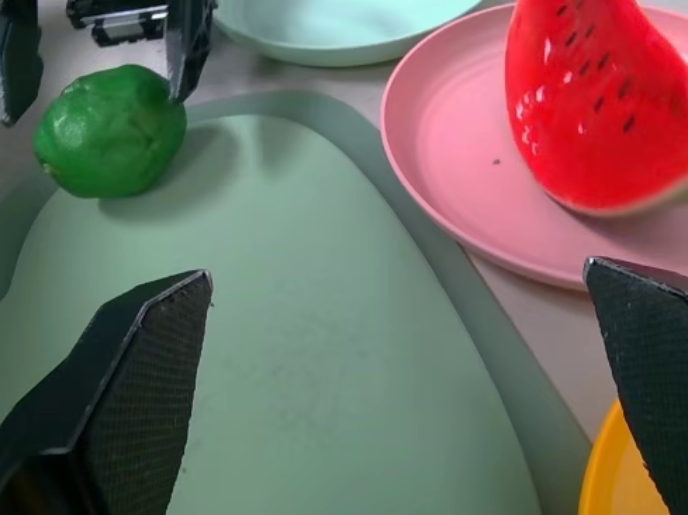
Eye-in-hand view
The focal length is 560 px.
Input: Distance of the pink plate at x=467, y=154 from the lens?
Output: 0.267 metres
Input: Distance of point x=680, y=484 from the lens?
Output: 0.074 metres
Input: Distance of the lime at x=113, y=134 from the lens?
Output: 0.245 metres
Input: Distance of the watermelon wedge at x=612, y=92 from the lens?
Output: 0.205 metres
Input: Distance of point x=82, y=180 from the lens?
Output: 0.249 metres
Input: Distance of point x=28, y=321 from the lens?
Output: 0.235 metres
